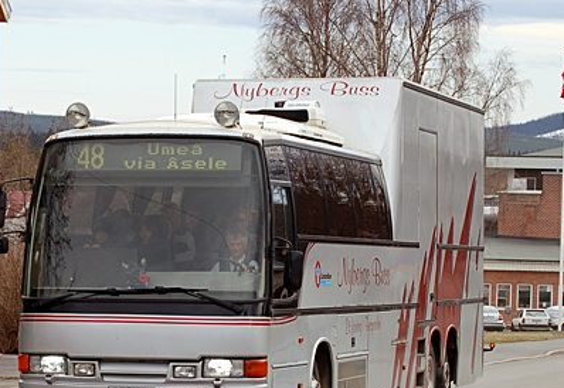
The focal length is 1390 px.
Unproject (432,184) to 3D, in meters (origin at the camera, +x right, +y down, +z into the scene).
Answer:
(2.07, -0.12, 19.43)

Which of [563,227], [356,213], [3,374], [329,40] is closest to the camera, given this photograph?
[356,213]

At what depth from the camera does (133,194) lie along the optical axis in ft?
45.7

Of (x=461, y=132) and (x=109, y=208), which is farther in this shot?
(x=461, y=132)

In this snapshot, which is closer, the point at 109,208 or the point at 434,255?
the point at 109,208

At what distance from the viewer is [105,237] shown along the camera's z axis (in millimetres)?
13767

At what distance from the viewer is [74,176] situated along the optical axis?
14.1 metres

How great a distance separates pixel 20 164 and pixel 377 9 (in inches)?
1048

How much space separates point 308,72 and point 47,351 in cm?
3496

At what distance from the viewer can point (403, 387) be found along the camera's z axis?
1873 cm

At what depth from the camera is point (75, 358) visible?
13584 millimetres

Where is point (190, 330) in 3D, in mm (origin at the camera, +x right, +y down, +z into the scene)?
(-881, 1322, 13428)

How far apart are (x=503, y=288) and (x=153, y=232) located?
6523cm

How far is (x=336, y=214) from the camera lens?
15.7 m

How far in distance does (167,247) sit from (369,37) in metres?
35.3

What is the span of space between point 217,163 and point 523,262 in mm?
64693

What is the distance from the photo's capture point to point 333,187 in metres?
15.7

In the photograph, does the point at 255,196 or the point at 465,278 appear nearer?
the point at 255,196

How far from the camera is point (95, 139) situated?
1424 cm

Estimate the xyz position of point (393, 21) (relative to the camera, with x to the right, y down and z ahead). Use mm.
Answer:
(3804, -5913, 48741)

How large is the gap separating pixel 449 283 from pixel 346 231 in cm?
516

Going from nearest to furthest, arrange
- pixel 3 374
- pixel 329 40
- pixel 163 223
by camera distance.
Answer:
pixel 163 223, pixel 3 374, pixel 329 40

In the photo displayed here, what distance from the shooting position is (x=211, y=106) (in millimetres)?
18331
